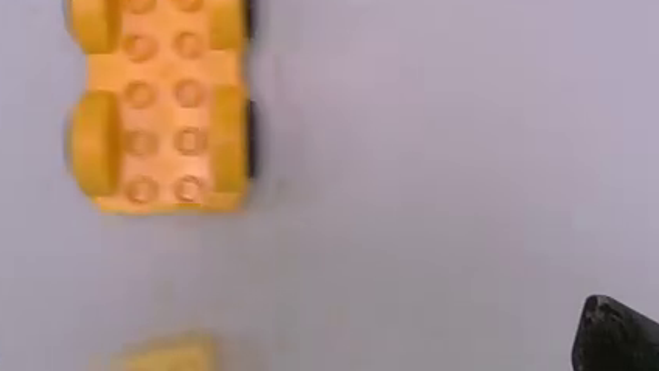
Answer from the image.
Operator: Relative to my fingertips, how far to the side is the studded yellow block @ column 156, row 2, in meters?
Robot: left 0.041
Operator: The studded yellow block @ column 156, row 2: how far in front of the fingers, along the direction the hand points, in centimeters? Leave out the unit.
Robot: 12.4
